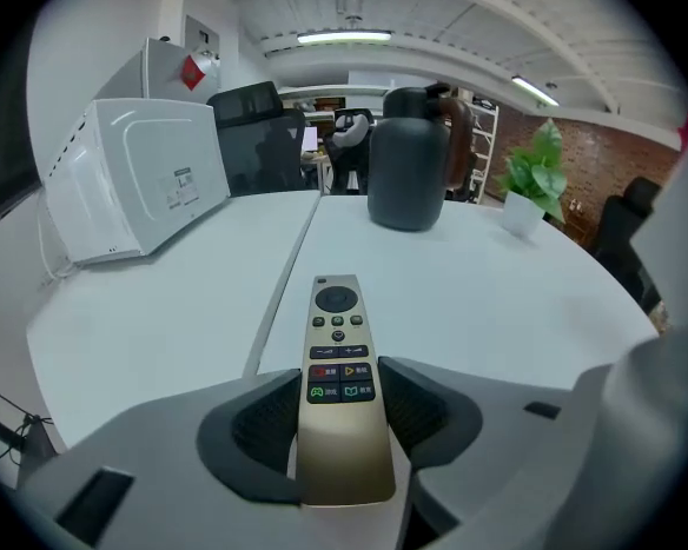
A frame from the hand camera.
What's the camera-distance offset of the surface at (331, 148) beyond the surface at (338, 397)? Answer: 120.5 centimeters.
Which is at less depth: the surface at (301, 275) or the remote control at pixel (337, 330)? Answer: The remote control at pixel (337, 330).
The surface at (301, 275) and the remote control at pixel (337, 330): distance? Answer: 9.9 centimeters.
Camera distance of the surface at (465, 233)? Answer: 28.8 centimeters.
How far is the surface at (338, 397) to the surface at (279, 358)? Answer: 5.7 centimeters.
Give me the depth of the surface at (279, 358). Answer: 11.7 centimeters.
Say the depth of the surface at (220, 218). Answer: 32.2 centimeters.
